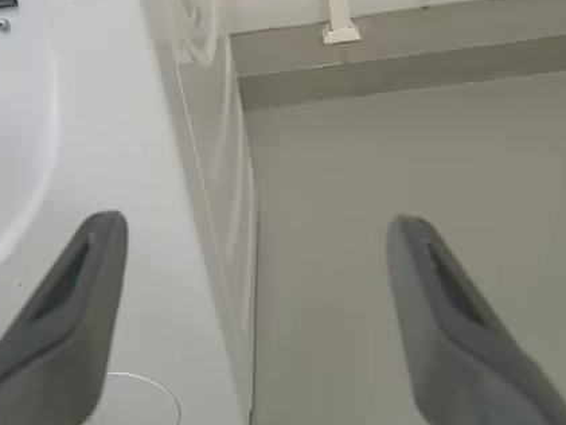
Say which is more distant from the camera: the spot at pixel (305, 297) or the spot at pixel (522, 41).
the spot at pixel (522, 41)
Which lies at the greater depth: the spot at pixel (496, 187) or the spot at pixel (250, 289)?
the spot at pixel (496, 187)
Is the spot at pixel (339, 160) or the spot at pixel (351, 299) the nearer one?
the spot at pixel (351, 299)
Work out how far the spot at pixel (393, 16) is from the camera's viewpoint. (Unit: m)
1.319 meters
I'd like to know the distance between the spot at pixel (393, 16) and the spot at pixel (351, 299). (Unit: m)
0.738 meters
